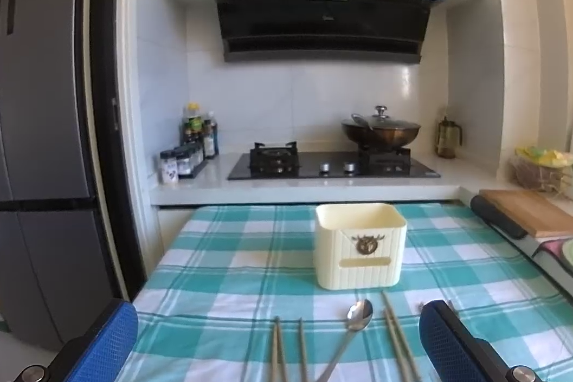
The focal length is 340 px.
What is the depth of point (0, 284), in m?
1.17
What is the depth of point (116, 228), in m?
1.01
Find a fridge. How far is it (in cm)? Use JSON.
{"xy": [16, 57], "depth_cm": 82.8}
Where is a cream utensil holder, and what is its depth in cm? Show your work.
Pixel: (360, 238)
Opposite edges: (315, 246), (404, 246)
Size in the image = 404 − 315 = 89 px
Real size ≈ 16.3 cm
Depth = focal length × real size ÷ size in the image = 340 × 16.3 ÷ 89 = 62.3 cm
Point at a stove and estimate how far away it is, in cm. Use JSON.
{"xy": [263, 163], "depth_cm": 124.0}
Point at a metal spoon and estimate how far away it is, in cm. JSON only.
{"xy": [360, 314], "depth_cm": 51.0}
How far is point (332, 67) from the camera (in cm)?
143.6
